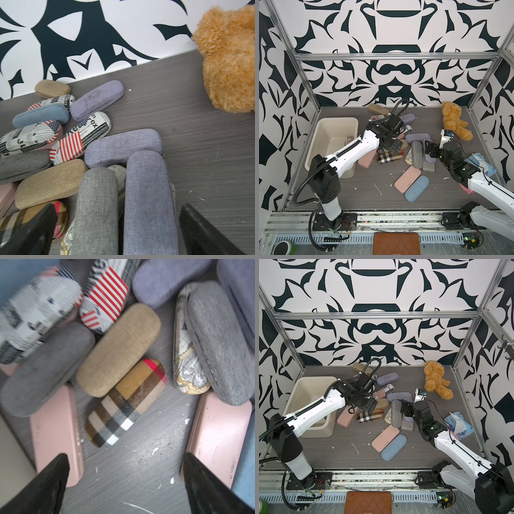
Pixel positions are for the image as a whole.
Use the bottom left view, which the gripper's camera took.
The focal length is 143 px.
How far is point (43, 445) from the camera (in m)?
0.224
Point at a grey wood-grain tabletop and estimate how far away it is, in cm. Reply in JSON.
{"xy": [143, 470], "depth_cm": 25.9}
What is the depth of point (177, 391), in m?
0.251
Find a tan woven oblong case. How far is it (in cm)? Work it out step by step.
Position in the image: (118, 349)
Edge pixels: (85, 391), (153, 310)
Apparent size = sqrt((153 - 85)^2 + (391 - 310)^2) = 106 px
Actual size ≈ 15.3 cm
Distance = focal length * actual size / apparent size = 143 * 15.3 / 106 = 20.6 cm
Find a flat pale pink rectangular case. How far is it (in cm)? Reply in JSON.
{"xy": [57, 435], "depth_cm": 22.5}
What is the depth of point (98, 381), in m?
0.215
